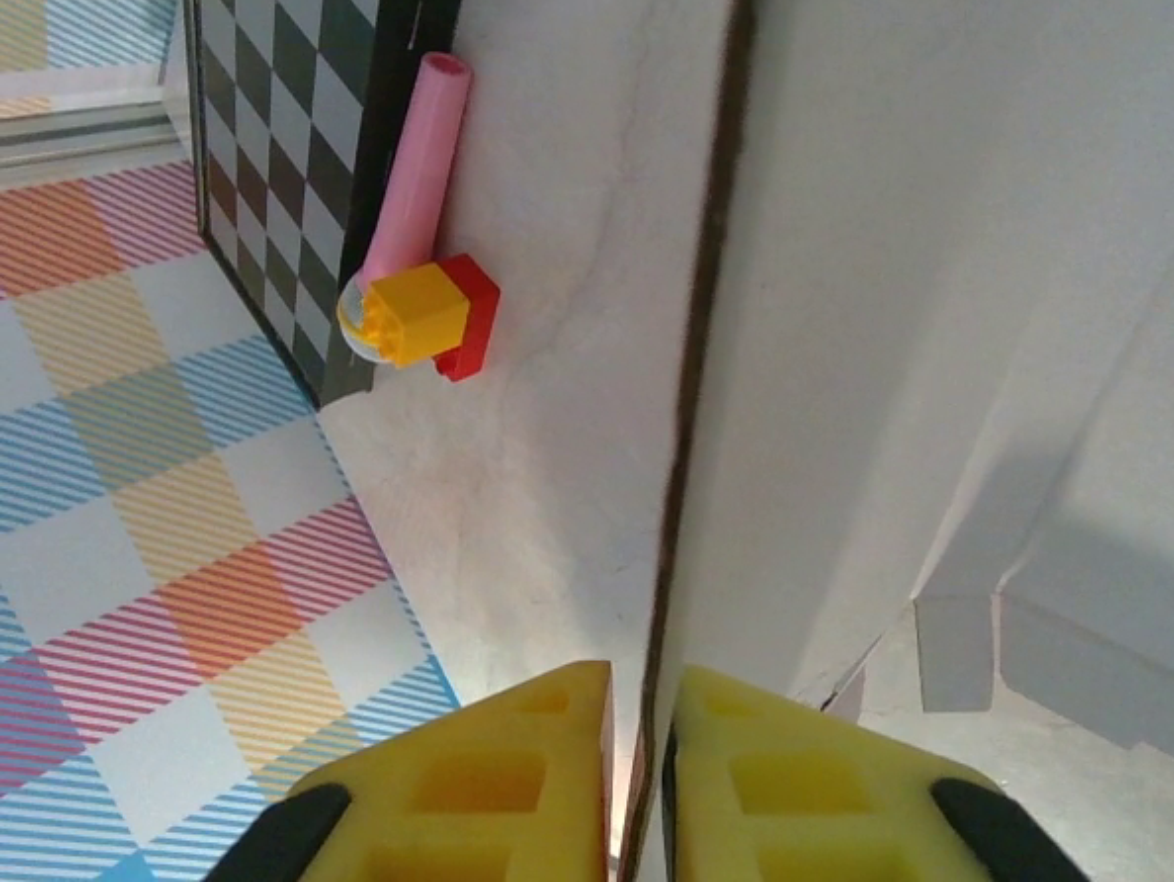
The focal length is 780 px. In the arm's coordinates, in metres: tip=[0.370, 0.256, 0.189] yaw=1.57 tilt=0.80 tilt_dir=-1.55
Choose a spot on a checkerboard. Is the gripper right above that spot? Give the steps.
Checkerboard: at (319, 22)
Where the gripper would land: (1112, 323)
Error right in the picture: about -0.327 m
Error up in the picture: about 0.073 m
Picture right, in the arm's axes = (cos(yaw), sin(yaw)) = (cos(1.57), sin(1.57)) = (0.001, 1.000)
Picture up, in the arm's axes = (-sin(yaw), cos(yaw)) = (-1.000, 0.001)
Move = error right * picture right + error up * picture up = -0.327 * (0.001, 1.000) + 0.073 * (-1.000, 0.001) = (-0.073, -0.327) m
Goal = tip + move = (0.370, 0.256) + (-0.073, -0.327) = (0.297, -0.071) m
Distance to move = sqrt((-0.073)^2 + (-0.327)^2) = 0.335 m
Lined up (within 0.02 m)? 0.335 >= 0.02, so no
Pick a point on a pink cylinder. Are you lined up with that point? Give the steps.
Pink cylinder: at (402, 244)
Where the gripper would land: (1112, 323)
Error right in the picture: about -0.312 m
Error up in the picture: about -0.030 m (measured in the arm's xy plane; from this camera angle, the point appears above the landing spot)
Picture right, in the arm's axes = (cos(yaw), sin(yaw)) = (cos(1.57), sin(1.57)) = (0.001, 1.000)
Picture up, in the arm's axes = (-sin(yaw), cos(yaw)) = (-1.000, 0.001)
Move = error right * picture right + error up * picture up = -0.312 * (0.001, 1.000) + (-0.030) * (-1.000, 0.001) = (0.030, -0.312) m
Goal = tip + move = (0.370, 0.256) + (0.030, -0.312) = (0.400, -0.056) m
Distance to move = sqrt(0.030^2 + (-0.312)^2) = 0.313 m
Lined up (within 0.02 m)? 0.313 >= 0.02, so no
